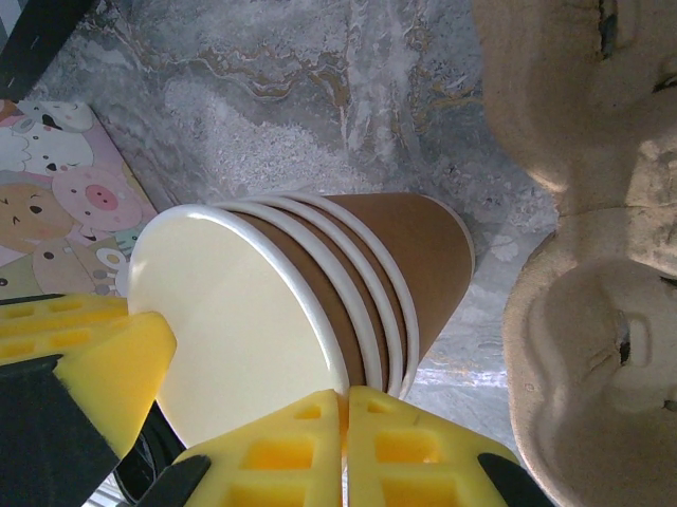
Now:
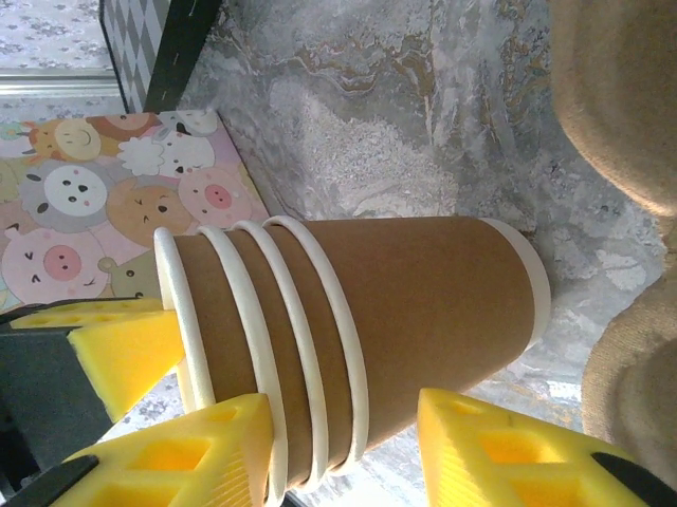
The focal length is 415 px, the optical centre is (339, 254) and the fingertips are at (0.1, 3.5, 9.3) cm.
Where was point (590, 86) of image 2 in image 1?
[511, 104]
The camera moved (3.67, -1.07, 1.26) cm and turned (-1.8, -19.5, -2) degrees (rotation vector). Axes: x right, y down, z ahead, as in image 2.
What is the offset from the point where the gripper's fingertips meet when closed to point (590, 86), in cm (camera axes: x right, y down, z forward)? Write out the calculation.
Match in image 1: (511, 104)
Lens distortion: small
Corrected for the turn = (511, 104) rotated by (1.8, 19.5, 2) degrees = (725, 60)
Disparity in x = 725 - 590 = 135 px
Pixels from centre = 725 - 339 = 386 px
Depth = (focal length * move right - pixels from centre * move ahead) / disparity = (415 * 3.67 - 386 * 1.26) / 135 = (1523.05 - 486.36) / 135 = 1036.69 / 135 = 7.7 cm
Right of the camera = (x - centre x) * depth / focal length = (590 - 339) * 7.7 / 415 = 4.7 cm
Down from the camera = (y - centre y) * depth / focal length = (86 - 254) * 7.7 / 415 = -3.1 cm
Offset = (right, down, depth) - fingertips = (4.7, -3.1, 7.7) - (0.1, 3.5, 9.3) = (4.6, -6.6, -1.6) cm
Would closing now pinch that exact spot? no
